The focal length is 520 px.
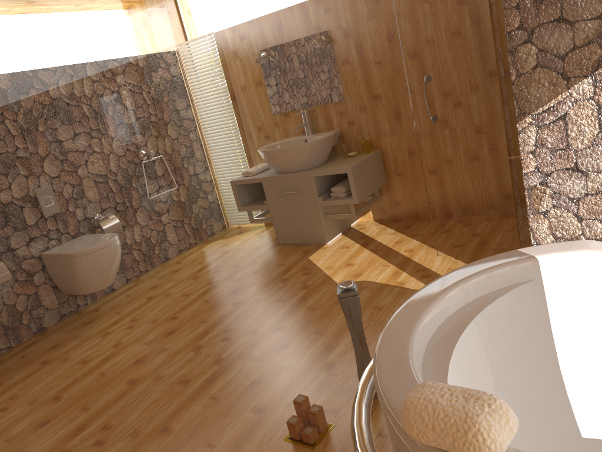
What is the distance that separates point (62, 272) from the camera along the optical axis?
3.53 meters

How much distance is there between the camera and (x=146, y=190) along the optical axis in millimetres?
4227

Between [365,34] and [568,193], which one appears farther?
[365,34]

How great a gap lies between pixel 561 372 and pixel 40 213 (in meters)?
3.40

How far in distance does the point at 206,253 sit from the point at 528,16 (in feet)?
10.4

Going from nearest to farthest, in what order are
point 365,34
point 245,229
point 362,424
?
point 362,424
point 365,34
point 245,229

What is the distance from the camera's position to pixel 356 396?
1.13 meters

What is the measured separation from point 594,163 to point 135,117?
3420 mm

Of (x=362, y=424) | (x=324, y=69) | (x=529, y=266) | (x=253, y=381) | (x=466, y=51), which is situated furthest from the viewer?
(x=324, y=69)

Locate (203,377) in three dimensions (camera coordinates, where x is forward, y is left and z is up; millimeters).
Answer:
(2503, 467, -727)

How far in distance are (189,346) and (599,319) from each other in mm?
2108

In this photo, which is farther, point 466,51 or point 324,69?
point 324,69

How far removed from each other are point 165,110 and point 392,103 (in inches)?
78.8

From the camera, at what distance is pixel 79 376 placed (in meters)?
2.82

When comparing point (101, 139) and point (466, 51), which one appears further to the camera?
point (101, 139)

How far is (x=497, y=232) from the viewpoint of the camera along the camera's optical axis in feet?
10.7

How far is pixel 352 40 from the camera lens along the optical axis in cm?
379

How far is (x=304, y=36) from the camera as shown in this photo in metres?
3.98

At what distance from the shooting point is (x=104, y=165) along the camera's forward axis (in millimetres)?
4041

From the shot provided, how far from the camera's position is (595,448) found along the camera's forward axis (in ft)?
4.37

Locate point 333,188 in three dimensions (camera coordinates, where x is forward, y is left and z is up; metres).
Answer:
(3.82, -0.24, 0.28)

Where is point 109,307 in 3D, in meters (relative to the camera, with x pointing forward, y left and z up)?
(3.76, 1.38, -0.59)

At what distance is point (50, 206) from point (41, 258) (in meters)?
0.36
